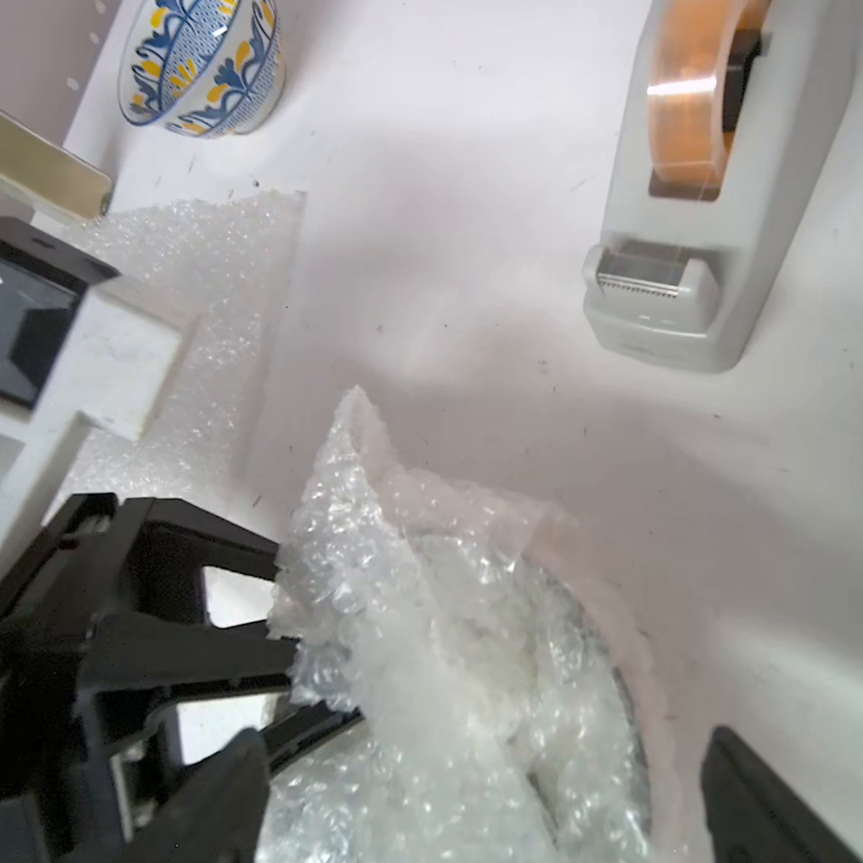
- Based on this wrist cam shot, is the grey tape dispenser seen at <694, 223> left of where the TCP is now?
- no
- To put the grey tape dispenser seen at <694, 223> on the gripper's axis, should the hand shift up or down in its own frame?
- up
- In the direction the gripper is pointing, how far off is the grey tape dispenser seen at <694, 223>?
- 11.4 centimeters
